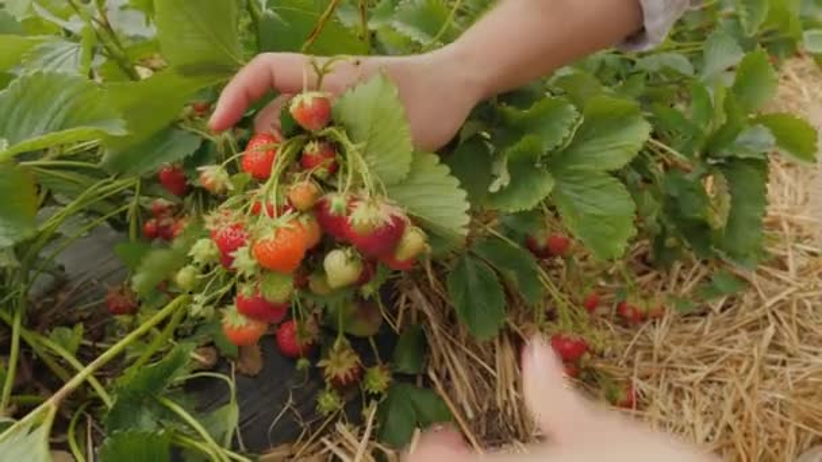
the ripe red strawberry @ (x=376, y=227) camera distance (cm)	80.0
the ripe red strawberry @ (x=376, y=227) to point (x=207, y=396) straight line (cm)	34.3
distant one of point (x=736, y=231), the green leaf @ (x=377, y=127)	point (x=736, y=231)
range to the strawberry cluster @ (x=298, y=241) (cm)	80.0
